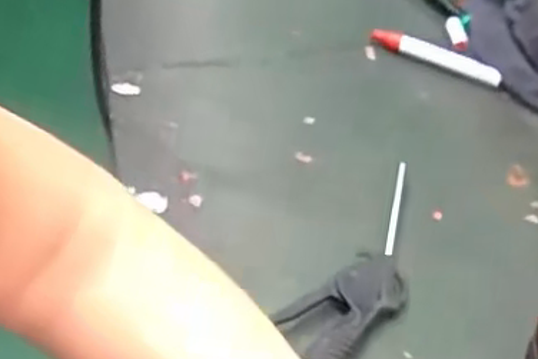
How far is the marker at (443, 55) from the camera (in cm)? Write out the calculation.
Edge pixels: (371, 32), (502, 80)
Real span parallel to the image plane ≈ 13.4 cm
Apparent span = sqrt((502 - 371)^2 + (80 - 32)^2) = 140 px
Focal length ≈ 870 px
Distance = focal length * real span / apparent span = 870 * 13.4 / 140 = 83.3 cm
